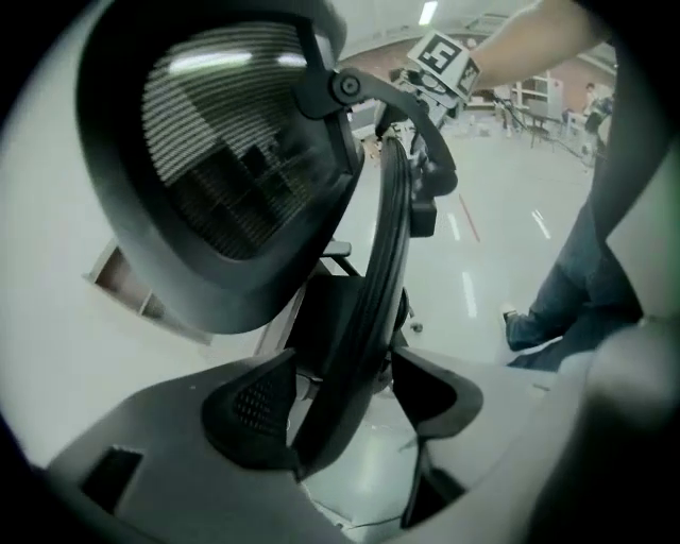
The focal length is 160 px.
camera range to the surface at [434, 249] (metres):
1.27
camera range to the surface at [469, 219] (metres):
1.28
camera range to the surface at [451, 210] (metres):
1.43
